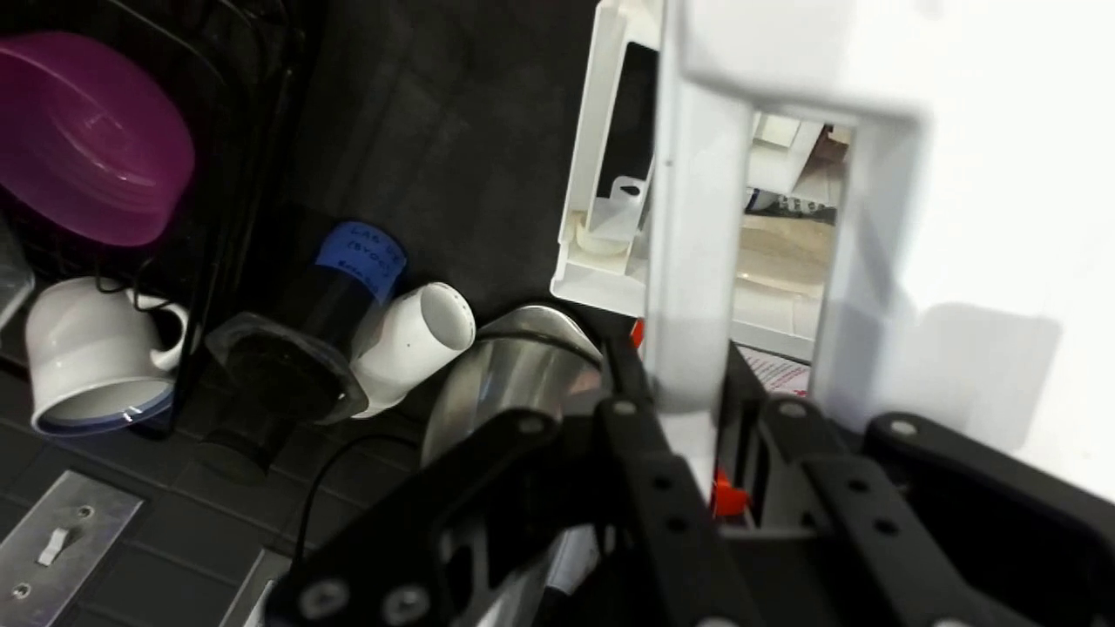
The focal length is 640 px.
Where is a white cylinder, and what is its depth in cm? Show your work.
Pixel: (418, 344)
Edge pixels: (381, 323), (425, 380)
Apparent size = √((425 - 381)² + (380 - 323)²) = 72 px
Physical size ≈ 5.3 cm
Distance from the camera = focal length × physical size / apparent size = 640 × 5.3 / 72 = 47.1 cm
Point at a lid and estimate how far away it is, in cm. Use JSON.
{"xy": [985, 225], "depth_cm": 11.9}
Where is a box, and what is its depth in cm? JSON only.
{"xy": [601, 291], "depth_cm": 40.2}
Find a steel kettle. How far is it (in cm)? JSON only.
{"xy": [522, 374], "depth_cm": 46.5}
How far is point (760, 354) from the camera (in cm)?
42.4
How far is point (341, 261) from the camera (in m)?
0.424
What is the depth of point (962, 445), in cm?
11.4
